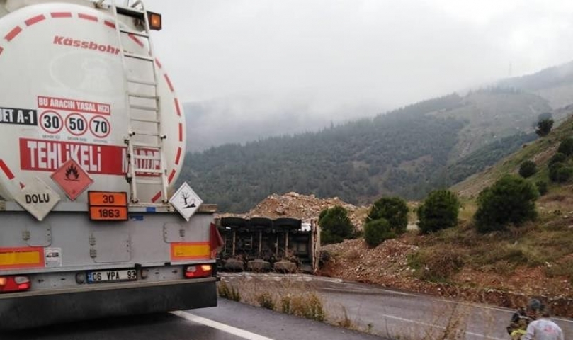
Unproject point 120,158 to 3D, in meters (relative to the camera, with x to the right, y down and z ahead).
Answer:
(-1.83, -0.13, 5.56)

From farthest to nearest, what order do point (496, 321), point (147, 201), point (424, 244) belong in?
point (424, 244) → point (496, 321) → point (147, 201)

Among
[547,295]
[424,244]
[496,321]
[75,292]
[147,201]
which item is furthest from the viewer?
[424,244]

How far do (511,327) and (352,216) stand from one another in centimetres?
3217

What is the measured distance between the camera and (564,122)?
54.6 meters

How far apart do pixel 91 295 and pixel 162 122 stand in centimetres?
210

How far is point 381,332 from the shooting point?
643 cm

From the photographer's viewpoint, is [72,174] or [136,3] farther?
[136,3]

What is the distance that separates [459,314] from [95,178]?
3.94 m

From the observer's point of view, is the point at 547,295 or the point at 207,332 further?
the point at 547,295

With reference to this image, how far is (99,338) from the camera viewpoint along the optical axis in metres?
4.95

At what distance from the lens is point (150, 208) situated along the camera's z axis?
214 inches

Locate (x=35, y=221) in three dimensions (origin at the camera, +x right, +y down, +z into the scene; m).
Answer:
(-2.37, 0.48, 4.77)

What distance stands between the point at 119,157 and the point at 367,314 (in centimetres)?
691

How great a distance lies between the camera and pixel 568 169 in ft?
106

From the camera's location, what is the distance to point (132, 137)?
18.4ft

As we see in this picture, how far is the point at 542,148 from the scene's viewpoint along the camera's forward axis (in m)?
49.3

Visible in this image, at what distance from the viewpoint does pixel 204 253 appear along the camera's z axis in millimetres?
5793

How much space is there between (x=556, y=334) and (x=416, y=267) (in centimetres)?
1458

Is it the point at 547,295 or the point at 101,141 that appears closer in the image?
the point at 101,141

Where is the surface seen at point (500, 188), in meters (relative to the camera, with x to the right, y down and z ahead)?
(8.03, 0.70, 19.02)

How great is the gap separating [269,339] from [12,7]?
4333 mm

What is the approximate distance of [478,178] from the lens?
6350cm
